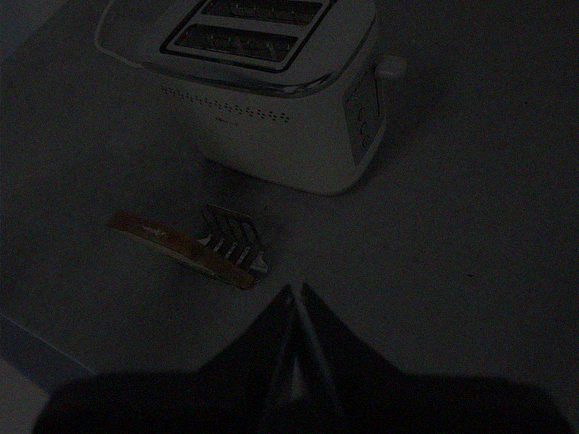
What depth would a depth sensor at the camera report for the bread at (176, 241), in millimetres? Approximately 350 mm.
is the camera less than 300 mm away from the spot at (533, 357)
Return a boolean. False
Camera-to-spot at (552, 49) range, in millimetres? Approximately 541 mm.
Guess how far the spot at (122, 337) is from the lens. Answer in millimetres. Approximately 471 mm.
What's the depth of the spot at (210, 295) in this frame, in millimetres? Approximately 473 mm.
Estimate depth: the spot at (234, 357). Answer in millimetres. Approximately 84 mm.
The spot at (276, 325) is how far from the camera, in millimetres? Approximately 99 mm.
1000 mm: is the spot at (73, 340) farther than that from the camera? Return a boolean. False
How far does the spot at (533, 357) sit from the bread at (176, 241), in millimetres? Approximately 330 mm.
